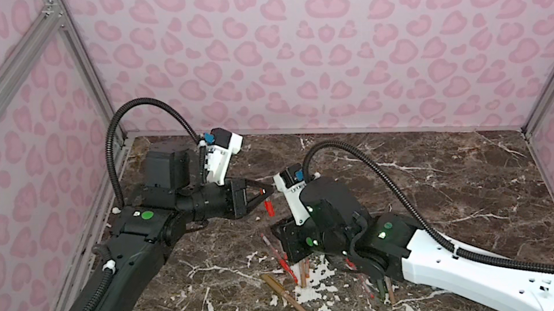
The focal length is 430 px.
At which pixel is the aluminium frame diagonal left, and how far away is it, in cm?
(7, 74), 78.7 cm
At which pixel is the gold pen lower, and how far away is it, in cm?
(275, 285), 93.2 cm
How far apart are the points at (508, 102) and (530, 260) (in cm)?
45.9
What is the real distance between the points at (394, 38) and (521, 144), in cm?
49.0
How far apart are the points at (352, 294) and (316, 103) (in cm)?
53.2
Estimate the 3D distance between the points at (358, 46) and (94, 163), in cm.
76.1
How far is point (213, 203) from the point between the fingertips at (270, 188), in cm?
12.5
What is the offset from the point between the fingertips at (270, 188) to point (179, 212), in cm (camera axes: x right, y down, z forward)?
-11.6, 2.6, -15.6
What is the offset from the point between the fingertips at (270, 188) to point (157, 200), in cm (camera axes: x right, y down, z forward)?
-14.9, 1.0, -15.2
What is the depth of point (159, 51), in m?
1.068
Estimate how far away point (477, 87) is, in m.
1.161
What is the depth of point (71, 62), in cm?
103.8
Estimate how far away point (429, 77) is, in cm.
113.8
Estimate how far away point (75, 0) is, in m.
0.960
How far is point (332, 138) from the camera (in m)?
1.222
